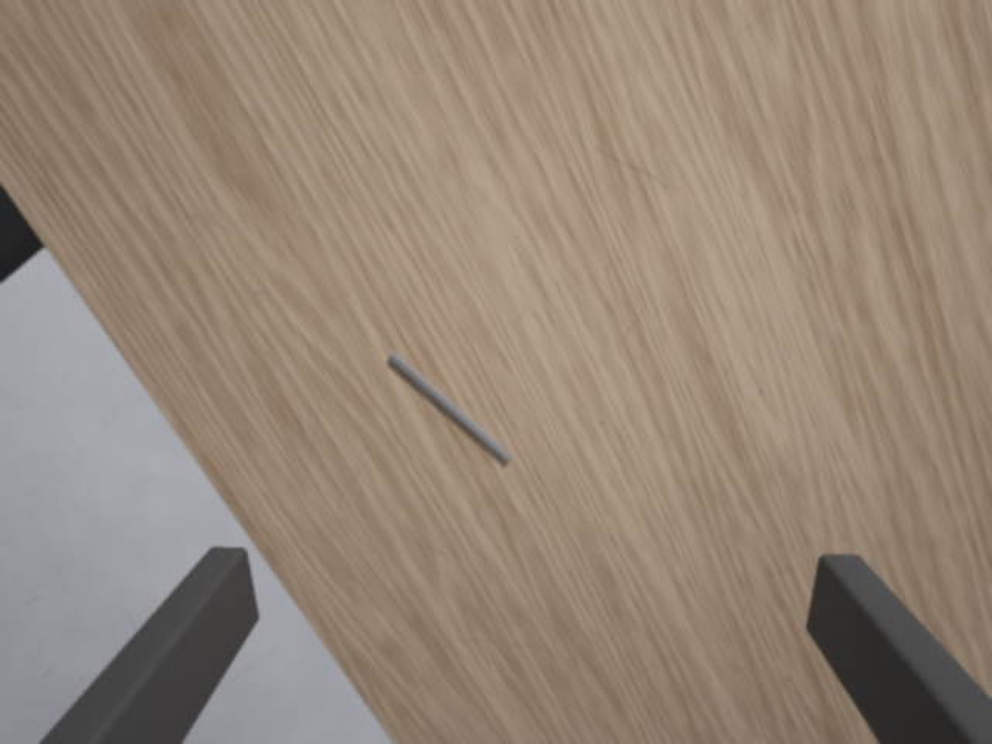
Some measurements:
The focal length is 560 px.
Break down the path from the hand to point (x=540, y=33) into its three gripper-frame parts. 0.4 cm right / 12.5 cm up / 15.1 cm forward
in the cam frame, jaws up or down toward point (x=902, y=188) up
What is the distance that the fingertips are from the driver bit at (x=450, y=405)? approx. 14.8 cm
